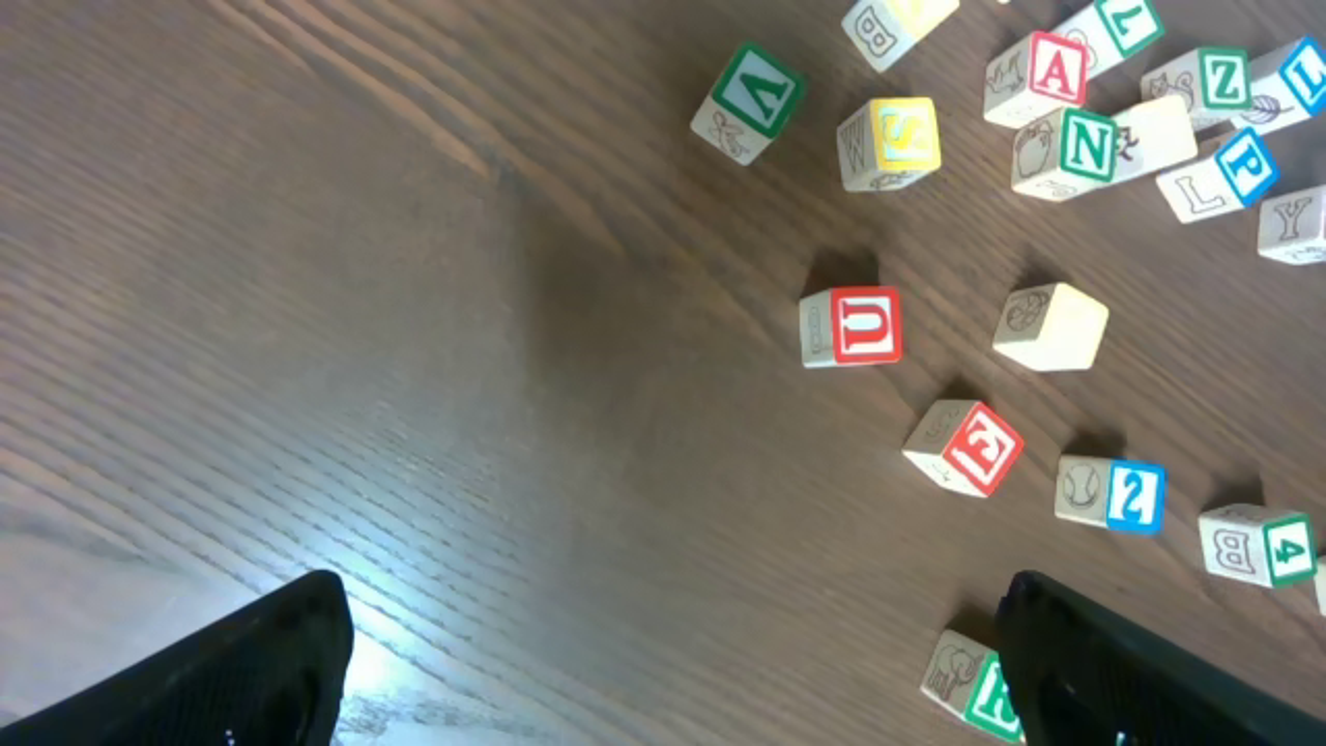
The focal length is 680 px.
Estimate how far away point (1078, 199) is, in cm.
33.1
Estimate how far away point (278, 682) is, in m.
0.080
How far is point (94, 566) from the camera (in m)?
0.233
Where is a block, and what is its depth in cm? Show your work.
Position in the image: (748, 106)
Edges: (720, 148), (778, 63)
Size in the image = sqrt((778 - 720)**2 + (148 - 63)**2) = 103 px
True size ~ 4.0 cm
Distance = focal length * true size / size in the image = 680 * 4.0 / 103 = 26.4 cm
